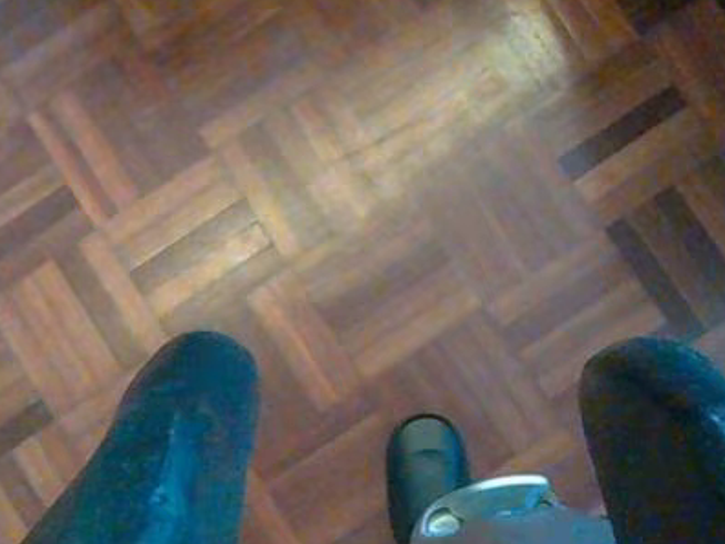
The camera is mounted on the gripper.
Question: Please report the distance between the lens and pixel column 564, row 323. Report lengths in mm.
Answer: Pixel column 564, row 323 sits about 649 millimetres away.

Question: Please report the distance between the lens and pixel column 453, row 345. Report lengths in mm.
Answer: Pixel column 453, row 345 sits about 648 millimetres away.

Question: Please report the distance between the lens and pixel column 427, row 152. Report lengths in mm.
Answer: Pixel column 427, row 152 sits about 669 millimetres away.

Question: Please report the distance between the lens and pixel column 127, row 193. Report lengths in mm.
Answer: Pixel column 127, row 193 sits about 672 millimetres away.

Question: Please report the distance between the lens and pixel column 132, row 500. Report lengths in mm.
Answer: Pixel column 132, row 500 sits about 61 millimetres away.

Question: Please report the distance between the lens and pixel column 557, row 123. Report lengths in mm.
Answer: Pixel column 557, row 123 sits about 671 millimetres away.

